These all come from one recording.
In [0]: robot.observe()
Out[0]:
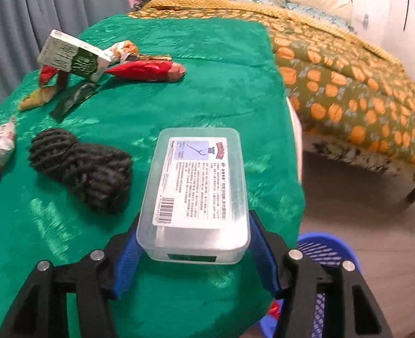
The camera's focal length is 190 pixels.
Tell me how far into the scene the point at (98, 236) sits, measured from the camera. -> 11.8 cm
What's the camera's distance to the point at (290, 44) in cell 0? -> 40.7 cm
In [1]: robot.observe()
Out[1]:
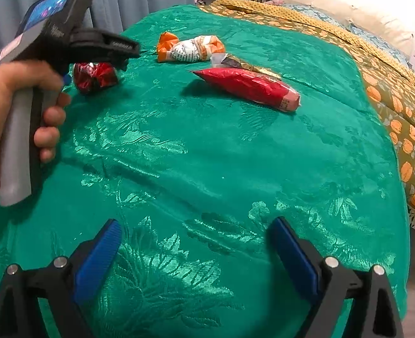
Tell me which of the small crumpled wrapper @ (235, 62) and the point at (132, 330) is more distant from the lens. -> the small crumpled wrapper @ (235, 62)
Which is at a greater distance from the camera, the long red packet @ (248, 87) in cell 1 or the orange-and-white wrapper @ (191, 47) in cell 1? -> the orange-and-white wrapper
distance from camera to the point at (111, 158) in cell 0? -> 12.7 cm
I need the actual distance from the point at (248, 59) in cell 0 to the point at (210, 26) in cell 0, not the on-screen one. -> 27.3 cm
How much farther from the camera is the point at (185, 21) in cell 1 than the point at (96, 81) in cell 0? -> 21.3 cm
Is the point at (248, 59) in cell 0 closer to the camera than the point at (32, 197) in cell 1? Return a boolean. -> false
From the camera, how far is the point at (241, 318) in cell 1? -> 7.8 cm
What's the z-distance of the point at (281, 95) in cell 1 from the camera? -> 18.0 cm
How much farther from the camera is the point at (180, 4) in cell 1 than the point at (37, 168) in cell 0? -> 116.7 cm
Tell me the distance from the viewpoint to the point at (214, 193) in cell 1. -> 12.6 cm
